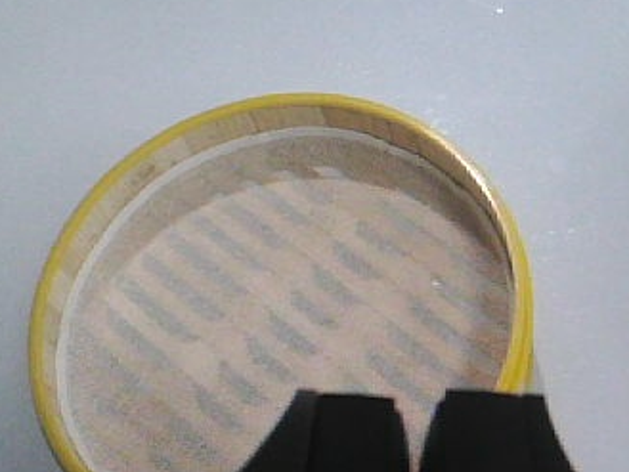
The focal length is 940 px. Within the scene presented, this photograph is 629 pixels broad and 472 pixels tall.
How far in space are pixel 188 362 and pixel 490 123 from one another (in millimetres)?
206

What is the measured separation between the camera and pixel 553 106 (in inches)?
19.92

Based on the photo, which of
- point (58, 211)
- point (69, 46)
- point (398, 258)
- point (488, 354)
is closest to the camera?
point (488, 354)

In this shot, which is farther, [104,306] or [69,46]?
[69,46]

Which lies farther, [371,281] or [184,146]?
[184,146]

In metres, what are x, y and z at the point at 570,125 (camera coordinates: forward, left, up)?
(0.498, -0.138, 0.060)

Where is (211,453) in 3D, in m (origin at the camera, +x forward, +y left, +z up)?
(0.426, 0.046, -0.098)

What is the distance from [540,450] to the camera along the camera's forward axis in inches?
3.95

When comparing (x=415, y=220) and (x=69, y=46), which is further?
(x=69, y=46)

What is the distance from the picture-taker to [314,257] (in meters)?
0.47

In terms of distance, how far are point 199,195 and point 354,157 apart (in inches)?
3.26

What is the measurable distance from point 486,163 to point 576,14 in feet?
0.37

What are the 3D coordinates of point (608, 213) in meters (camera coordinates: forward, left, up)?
(0.467, -0.150, 0.012)

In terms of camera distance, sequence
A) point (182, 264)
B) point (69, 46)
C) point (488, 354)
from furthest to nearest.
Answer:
1. point (69, 46)
2. point (182, 264)
3. point (488, 354)

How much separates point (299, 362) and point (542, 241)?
0.452 feet

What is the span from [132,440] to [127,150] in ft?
0.61

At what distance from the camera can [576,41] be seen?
524 millimetres

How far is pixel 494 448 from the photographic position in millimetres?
101

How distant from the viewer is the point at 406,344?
1.410ft

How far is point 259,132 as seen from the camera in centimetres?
48.6

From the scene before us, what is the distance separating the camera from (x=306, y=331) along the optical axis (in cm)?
44.9

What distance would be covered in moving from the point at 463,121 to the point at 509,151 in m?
0.03

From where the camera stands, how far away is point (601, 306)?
44.3 cm
